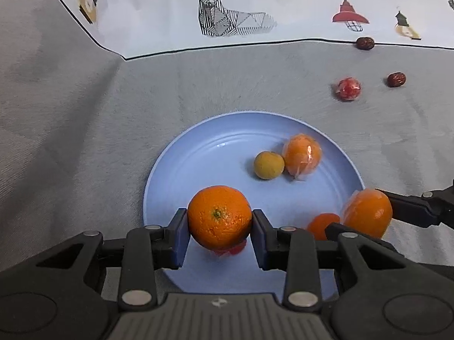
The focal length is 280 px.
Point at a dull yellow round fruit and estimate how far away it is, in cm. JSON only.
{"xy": [268, 164], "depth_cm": 25.7}
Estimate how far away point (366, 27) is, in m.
0.438
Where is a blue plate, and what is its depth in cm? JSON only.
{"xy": [191, 156], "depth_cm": 27.0}
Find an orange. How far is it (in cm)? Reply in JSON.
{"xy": [219, 221], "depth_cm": 13.1}
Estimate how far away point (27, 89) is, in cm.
18.7
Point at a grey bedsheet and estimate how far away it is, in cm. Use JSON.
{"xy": [39, 106], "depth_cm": 19.4}
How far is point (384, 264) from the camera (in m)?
0.074
